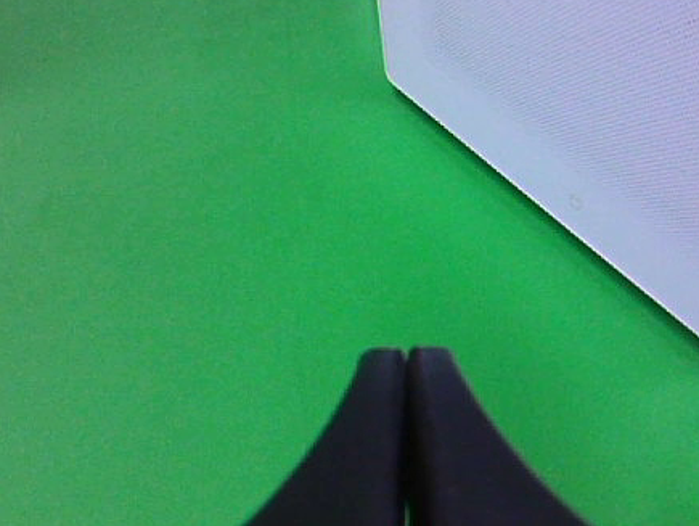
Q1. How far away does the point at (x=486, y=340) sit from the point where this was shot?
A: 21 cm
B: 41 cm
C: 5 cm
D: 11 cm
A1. B

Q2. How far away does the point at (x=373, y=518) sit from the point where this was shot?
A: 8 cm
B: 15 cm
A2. A

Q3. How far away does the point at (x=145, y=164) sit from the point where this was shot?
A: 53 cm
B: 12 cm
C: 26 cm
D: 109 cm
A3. A

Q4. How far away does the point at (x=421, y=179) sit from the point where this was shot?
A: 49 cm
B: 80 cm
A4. A

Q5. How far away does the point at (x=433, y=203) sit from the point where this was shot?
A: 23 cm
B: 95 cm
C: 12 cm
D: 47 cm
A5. D

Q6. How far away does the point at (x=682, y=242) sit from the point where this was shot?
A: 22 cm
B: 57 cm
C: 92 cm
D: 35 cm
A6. D

